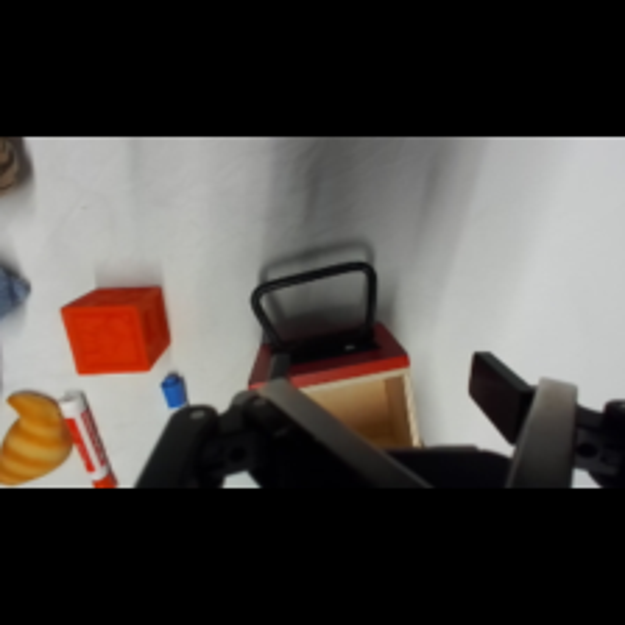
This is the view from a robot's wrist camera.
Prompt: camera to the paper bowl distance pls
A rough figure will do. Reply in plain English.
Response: I don't see any paper bowl in this image.

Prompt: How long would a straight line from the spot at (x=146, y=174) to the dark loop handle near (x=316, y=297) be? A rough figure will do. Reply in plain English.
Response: The dark loop handle near (x=316, y=297) lies at a distance from the spot at (x=146, y=174) of about 0.17 metres.

